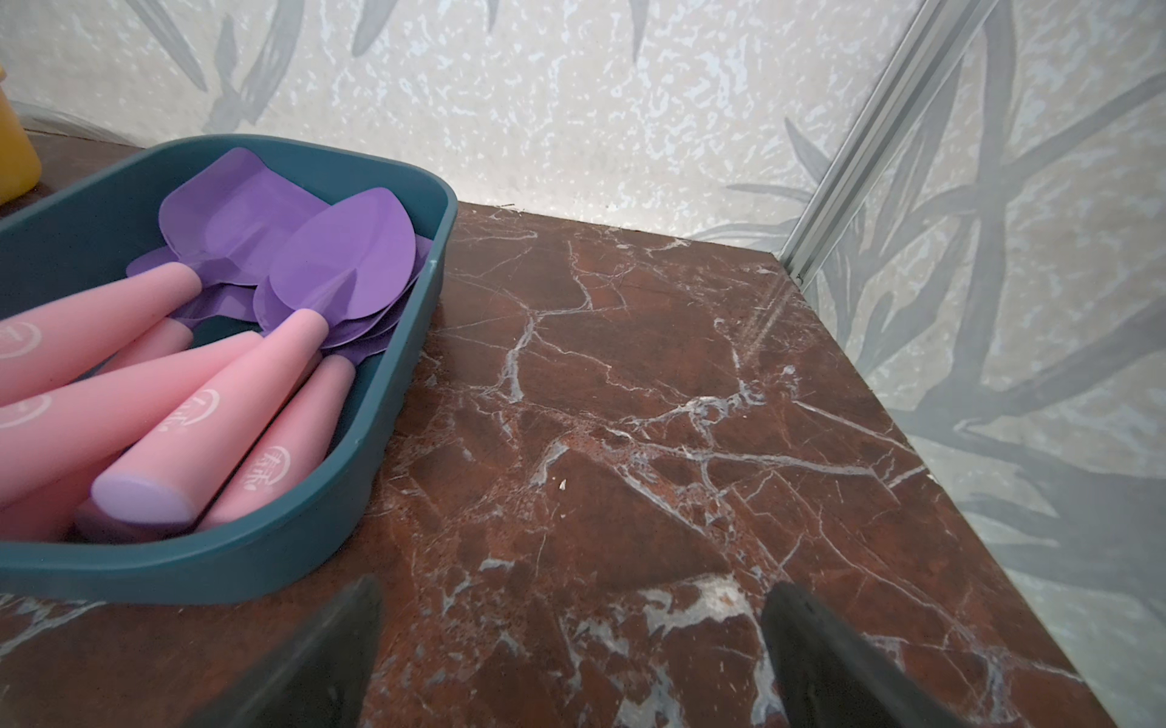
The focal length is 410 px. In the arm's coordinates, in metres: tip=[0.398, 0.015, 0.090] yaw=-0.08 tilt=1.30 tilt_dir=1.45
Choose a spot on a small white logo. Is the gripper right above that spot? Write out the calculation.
Small white logo: pixel (200, 405)
Spot straight below the gripper: (536, 690)
Offset right in the image ≈ -0.126 m
Offset up in the image ≈ 0.058 m
Image right, in the arm's axes = (cos(yaw), sin(yaw)) = (cos(-0.08), sin(-0.08)) = (0.997, -0.080)
Image up, in the arm's axes = (-sin(yaw), cos(yaw)) = (0.080, 0.997)
Move = offset right × image right + offset up × image up = -0.126 × (0.997, -0.080) + 0.058 × (0.080, 0.997) = (-0.121, 0.068) m
New position = tip + move = (0.398, 0.015) + (-0.121, 0.068) = (0.277, 0.083) m
Length of the move = √((-0.121)² + 0.068²) = 0.139 m
Lined up (within 0.02 m)? 0.139 ≥ 0.02, so no
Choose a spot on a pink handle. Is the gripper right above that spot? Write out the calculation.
Pink handle: pixel (164, 481)
Spot straight below the gripper: (536, 690)
Offset right in the image ≈ -0.118 m
Offset up in the image ≈ 0.030 m
Image right, in the arm's axes = (cos(yaw), sin(yaw)) = (cos(-0.08), sin(-0.08)) = (0.997, -0.080)
Image up, in the arm's axes = (-sin(yaw), cos(yaw)) = (0.080, 0.997)
Move = offset right × image right + offset up × image up = -0.118 × (0.997, -0.080) + 0.030 × (0.080, 0.997) = (-0.115, 0.039) m
New position = tip + move = (0.398, 0.015) + (-0.115, 0.039) = (0.283, 0.054) m
Length of the move = √((-0.115)² + 0.039²) = 0.121 m
Lined up (within 0.02 m)? 0.121 ≥ 0.02, so no
